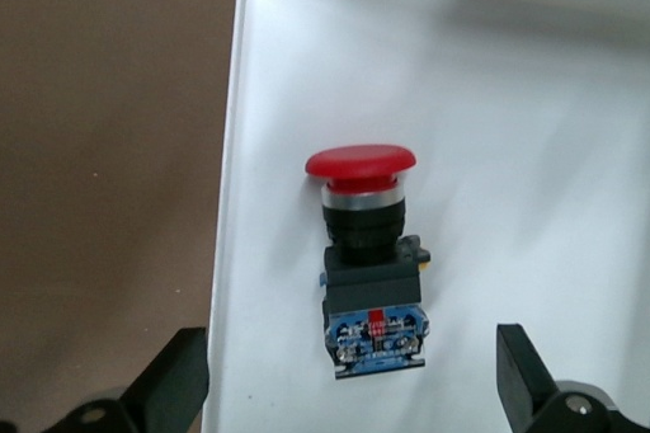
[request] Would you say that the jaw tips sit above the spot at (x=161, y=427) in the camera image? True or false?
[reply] true
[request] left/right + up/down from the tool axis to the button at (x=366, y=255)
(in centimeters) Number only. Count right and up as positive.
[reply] [+0.4, +1.7]
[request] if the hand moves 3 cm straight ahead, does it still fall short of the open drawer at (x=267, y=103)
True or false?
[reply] true
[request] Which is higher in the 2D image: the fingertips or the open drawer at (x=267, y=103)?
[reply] the open drawer at (x=267, y=103)
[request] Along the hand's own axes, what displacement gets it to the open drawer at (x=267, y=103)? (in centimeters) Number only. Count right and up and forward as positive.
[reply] [-3.5, +7.6, +4.2]
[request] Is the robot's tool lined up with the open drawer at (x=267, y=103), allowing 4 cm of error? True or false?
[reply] false
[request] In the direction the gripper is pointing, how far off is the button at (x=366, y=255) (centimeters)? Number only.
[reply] 3.0
